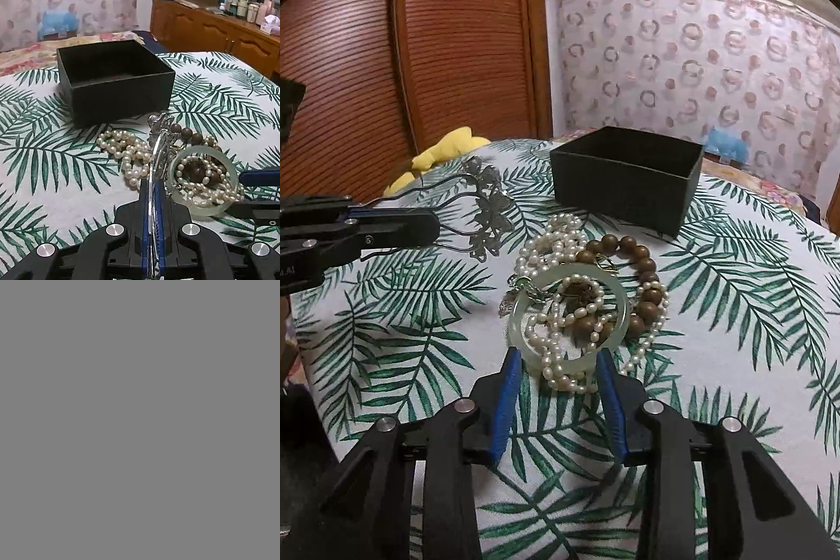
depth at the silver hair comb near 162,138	13.9 centimetres
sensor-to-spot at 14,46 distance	171.3 centimetres
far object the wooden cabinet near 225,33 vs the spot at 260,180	the wooden cabinet near 225,33
